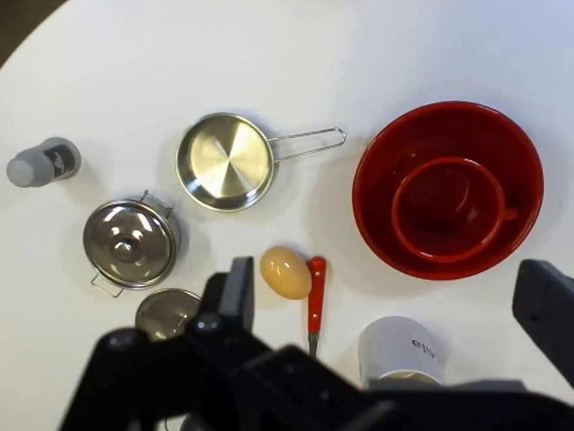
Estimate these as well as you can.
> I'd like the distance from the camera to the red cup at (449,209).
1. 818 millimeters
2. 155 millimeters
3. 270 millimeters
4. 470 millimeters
4
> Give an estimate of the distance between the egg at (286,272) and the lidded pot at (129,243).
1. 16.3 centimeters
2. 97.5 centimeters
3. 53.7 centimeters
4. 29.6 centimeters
1
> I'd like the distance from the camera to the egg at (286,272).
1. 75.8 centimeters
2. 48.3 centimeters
2
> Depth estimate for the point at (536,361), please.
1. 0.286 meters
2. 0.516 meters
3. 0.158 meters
2
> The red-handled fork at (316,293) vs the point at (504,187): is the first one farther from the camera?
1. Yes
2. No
1
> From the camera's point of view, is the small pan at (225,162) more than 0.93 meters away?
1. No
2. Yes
1
